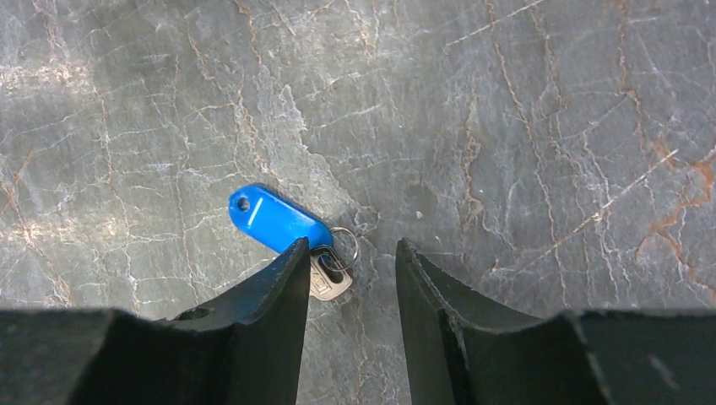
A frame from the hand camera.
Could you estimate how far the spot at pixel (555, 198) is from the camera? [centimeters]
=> Around 14.3 centimeters.
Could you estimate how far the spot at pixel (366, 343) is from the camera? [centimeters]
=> That's 16.2 centimeters.
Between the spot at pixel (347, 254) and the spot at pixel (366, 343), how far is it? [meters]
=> Approximately 0.042 meters.
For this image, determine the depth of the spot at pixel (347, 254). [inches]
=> It's roughly 6.2 inches from the lens.
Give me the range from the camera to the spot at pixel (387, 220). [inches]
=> That's 6.0 inches.
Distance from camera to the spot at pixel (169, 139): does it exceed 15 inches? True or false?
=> false
